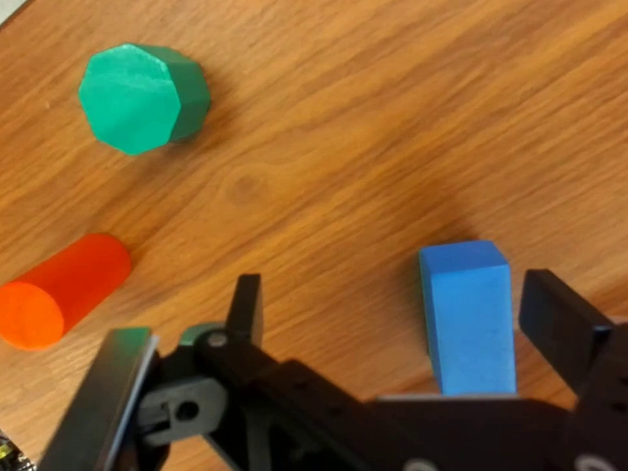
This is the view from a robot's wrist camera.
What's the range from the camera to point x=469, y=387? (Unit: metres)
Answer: 0.191 m.
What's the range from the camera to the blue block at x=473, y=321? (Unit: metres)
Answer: 0.184 m.
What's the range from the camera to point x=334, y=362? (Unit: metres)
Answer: 0.248 m.
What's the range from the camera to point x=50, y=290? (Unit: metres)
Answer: 0.186 m.
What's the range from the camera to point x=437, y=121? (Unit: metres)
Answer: 0.206 m.
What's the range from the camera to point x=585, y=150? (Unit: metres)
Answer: 0.203 m.
